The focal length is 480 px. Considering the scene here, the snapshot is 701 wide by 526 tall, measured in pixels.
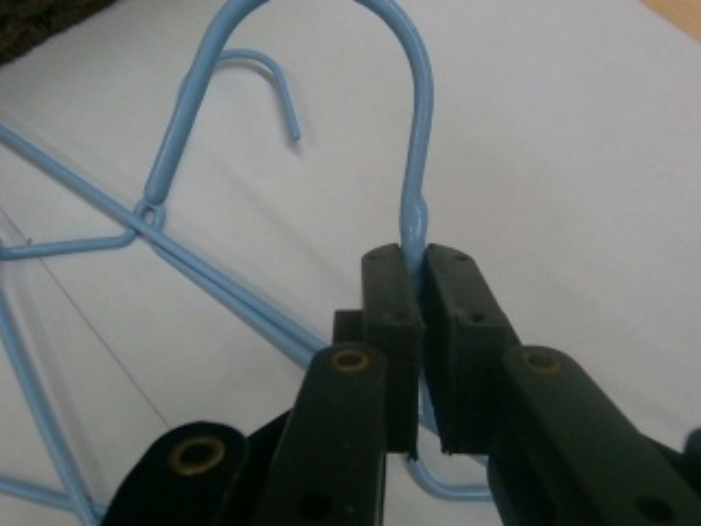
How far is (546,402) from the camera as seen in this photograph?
0.194 ft

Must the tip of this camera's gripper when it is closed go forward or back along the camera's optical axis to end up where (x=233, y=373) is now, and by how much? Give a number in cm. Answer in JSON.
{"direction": "forward", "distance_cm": 6.8}

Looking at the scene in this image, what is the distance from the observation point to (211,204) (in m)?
0.20

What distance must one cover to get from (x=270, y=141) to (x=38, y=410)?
0.14m

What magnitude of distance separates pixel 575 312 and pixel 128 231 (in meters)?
0.18

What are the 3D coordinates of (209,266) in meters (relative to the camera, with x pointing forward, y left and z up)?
(0.192, 0.056, -0.001)

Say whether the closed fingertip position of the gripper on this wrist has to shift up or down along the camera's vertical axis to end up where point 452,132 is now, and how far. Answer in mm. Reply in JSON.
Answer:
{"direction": "up", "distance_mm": 65}

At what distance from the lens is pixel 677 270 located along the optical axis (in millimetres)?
191

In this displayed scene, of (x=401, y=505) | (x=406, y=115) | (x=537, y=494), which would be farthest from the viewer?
(x=406, y=115)

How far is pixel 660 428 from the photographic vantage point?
0.17 meters

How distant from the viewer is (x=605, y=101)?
0.22 m

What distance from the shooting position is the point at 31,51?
22.8 cm

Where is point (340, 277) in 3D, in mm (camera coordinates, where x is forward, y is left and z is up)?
(192, 4, -6)

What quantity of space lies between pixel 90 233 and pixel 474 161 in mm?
165

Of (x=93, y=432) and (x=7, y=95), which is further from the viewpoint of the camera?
(x=7, y=95)

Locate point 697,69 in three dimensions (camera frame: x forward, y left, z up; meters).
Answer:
(0.224, -0.169, 0.095)

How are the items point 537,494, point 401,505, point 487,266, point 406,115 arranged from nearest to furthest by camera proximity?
point 537,494 → point 401,505 → point 487,266 → point 406,115

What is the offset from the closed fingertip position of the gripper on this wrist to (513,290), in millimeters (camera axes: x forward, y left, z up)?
(78, -52, -5)

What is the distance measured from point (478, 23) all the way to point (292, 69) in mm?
96

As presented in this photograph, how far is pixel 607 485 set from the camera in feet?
0.15

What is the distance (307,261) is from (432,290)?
0.357 ft

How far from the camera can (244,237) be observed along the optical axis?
0.649 ft

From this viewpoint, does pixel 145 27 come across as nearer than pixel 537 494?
No

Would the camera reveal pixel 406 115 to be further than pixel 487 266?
Yes

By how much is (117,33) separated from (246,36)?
0.202 ft

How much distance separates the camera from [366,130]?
21.4cm

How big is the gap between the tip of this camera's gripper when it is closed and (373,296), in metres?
0.03
